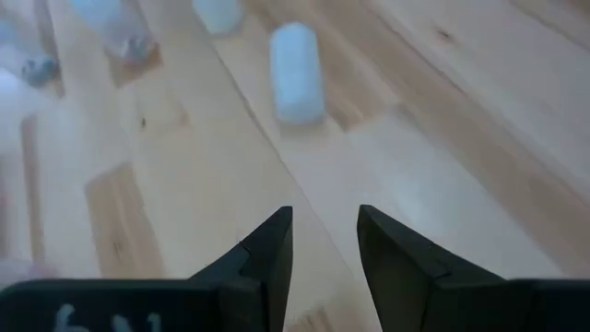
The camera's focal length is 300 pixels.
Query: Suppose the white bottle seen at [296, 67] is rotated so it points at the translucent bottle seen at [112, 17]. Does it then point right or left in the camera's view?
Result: left
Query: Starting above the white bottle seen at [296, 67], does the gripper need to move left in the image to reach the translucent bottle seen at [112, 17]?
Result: yes
